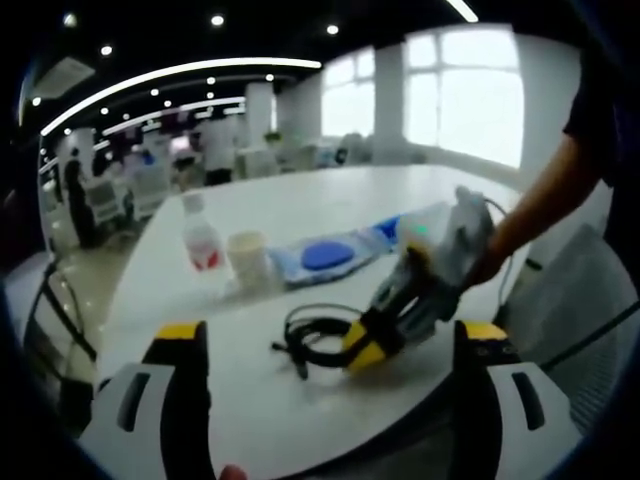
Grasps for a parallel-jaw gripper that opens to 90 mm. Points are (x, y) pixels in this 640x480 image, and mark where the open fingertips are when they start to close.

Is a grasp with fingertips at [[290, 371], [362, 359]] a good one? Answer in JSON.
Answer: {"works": false, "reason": "blocked"}

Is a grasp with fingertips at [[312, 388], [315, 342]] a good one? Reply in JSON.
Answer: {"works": true}

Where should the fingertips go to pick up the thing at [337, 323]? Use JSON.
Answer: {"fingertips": [[300, 386], [317, 338]]}

